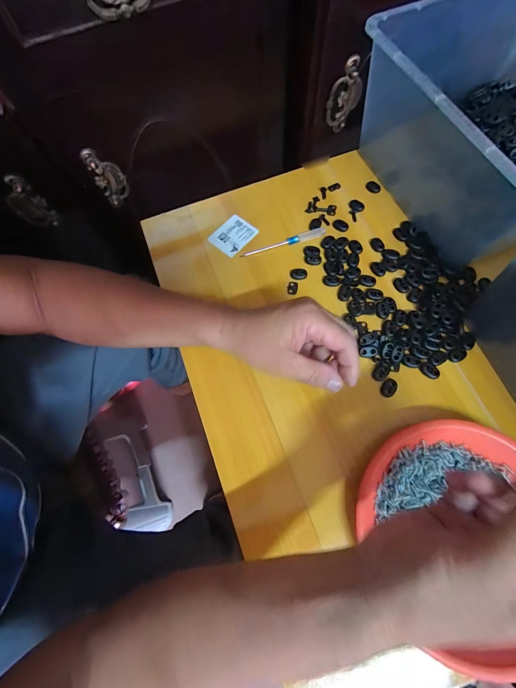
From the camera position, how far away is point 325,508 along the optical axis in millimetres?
288

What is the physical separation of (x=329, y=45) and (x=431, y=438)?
0.463 meters

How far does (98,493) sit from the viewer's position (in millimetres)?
473

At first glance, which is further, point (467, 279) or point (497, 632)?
point (467, 279)

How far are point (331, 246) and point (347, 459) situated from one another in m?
0.270

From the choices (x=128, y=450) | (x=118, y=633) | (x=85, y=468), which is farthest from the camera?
(x=128, y=450)

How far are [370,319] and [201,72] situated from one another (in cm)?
39.1

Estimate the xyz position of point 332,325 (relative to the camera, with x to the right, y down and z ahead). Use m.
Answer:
(0.064, -0.016, 0.248)

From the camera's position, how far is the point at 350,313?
363 mm

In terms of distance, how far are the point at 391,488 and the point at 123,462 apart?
0.672 meters

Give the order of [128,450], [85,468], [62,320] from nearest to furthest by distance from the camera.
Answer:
[62,320] < [85,468] < [128,450]

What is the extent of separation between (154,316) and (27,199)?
289 millimetres

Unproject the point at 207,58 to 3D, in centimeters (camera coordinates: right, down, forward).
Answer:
(-6.4, -36.2, 36.6)

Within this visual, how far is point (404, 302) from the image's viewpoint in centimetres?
36.7

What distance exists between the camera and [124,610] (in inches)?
9.02

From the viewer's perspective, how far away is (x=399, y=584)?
6.40 inches

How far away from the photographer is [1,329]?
0.938 feet

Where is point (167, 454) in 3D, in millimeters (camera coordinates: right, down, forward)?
(-244, 299, 783)

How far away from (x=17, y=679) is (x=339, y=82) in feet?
2.159

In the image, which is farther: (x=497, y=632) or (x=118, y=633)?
(x=118, y=633)

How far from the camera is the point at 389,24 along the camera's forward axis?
339 mm

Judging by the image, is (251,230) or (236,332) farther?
(251,230)

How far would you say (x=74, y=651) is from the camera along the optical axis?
21.2 cm
